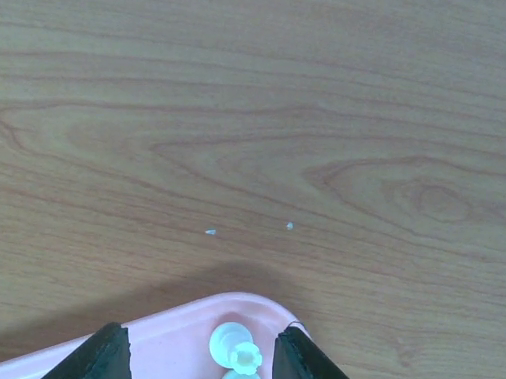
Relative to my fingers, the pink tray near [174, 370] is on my left.
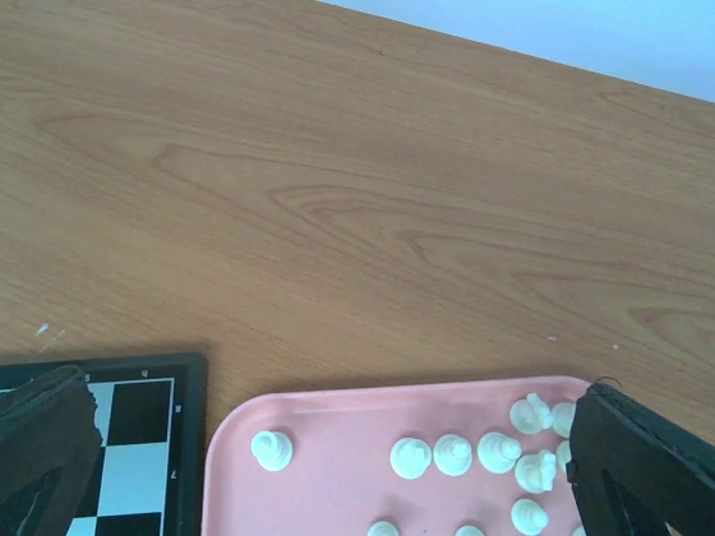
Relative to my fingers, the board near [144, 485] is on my left.
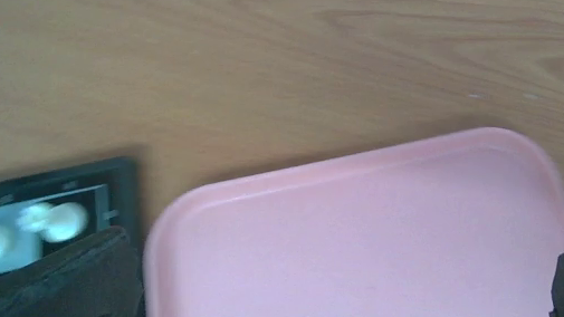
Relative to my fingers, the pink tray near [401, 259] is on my right.
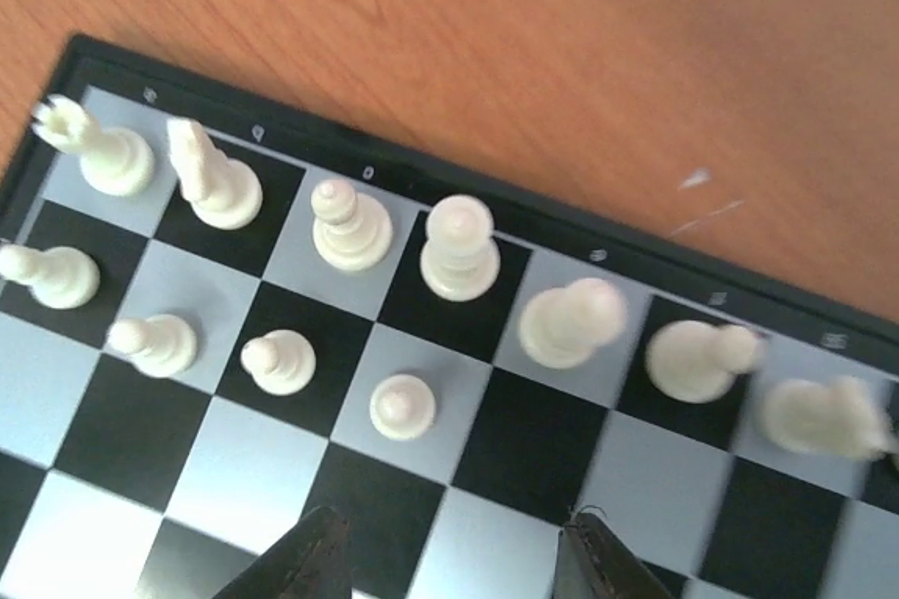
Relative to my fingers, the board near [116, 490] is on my left.
